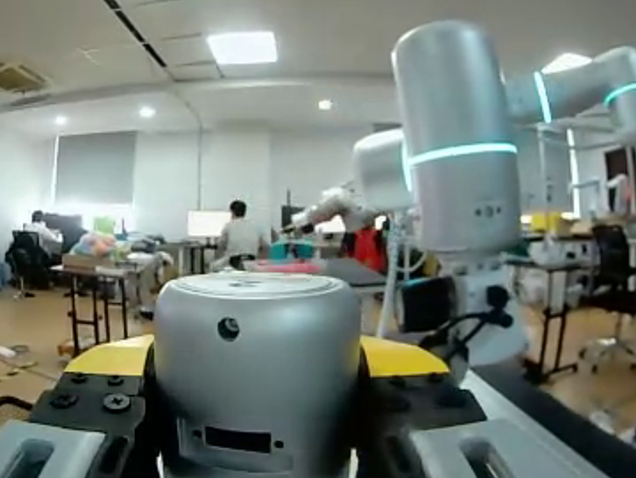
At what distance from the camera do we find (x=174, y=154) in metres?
4.676

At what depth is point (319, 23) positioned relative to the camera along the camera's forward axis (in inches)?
109.38

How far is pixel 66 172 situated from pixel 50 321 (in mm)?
2566

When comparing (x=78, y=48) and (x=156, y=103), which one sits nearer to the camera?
(x=78, y=48)

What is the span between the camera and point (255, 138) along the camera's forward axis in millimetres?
4813

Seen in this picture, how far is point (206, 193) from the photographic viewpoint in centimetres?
475.4

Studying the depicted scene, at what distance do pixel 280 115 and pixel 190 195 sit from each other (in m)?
1.628

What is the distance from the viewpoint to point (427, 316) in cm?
28.3

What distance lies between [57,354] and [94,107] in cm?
316.0

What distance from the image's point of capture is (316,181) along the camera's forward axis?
4935 mm

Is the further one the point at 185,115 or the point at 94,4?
the point at 185,115

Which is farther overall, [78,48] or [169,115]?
[169,115]

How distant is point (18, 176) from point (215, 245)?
3.253 metres

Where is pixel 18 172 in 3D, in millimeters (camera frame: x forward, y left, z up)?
(4213, 4417, 830)

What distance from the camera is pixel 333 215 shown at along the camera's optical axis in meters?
1.782

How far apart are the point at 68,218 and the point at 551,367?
18.749 ft

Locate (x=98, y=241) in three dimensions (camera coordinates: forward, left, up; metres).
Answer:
(2.005, 1.321, -0.055)

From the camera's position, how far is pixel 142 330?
2984 mm

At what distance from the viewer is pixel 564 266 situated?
1843 millimetres

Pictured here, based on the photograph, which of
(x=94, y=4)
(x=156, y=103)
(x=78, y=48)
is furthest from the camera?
(x=156, y=103)

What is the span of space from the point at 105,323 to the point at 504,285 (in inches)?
113.41

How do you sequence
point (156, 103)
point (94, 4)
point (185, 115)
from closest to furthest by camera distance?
point (94, 4) < point (156, 103) < point (185, 115)

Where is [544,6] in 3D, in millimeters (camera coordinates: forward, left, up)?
(2270, -2007, 1798)
